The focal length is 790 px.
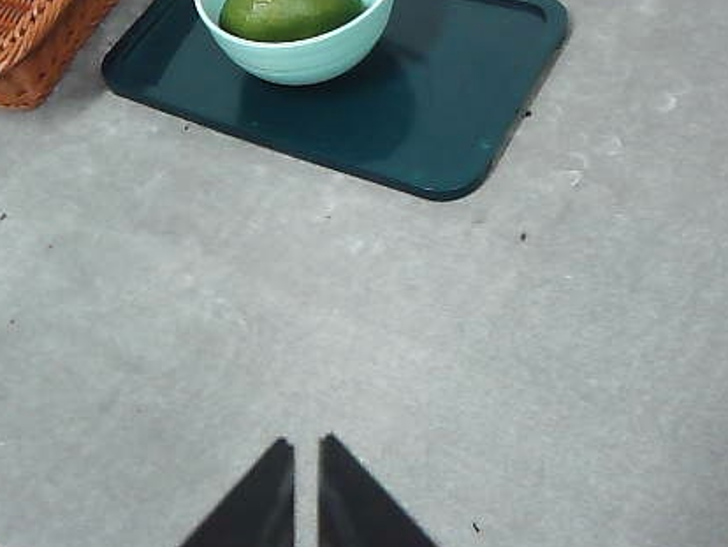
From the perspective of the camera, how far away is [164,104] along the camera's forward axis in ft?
1.60

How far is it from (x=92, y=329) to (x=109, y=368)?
0.03m

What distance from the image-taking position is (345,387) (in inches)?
14.92

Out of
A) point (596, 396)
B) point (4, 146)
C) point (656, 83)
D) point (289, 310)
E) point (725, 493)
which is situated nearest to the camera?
point (725, 493)

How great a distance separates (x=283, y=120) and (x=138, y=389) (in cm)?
18.4

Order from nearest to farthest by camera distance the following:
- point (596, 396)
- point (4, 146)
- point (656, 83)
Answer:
point (596, 396), point (656, 83), point (4, 146)

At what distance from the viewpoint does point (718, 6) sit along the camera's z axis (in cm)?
48.6

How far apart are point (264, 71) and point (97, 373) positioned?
0.644 feet

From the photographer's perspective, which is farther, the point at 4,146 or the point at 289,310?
the point at 4,146

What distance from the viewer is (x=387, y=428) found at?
1.201 ft

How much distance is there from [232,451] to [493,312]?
14.2cm

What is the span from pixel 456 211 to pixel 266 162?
0.12 m

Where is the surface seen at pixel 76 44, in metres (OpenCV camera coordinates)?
(-0.194, -0.155, 0.524)

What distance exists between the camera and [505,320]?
38.9cm

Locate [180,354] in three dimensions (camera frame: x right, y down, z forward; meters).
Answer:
(-0.093, 0.041, 0.397)

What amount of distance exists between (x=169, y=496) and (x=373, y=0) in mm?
309

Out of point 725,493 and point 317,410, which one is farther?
point 317,410

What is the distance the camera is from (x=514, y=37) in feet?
1.60

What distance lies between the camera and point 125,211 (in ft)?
1.49

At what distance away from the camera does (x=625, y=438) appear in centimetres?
35.3

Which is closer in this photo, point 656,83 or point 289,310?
point 289,310

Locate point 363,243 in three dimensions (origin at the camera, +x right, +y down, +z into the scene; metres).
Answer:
(-0.001, -0.016, 0.423)

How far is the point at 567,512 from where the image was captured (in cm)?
33.8
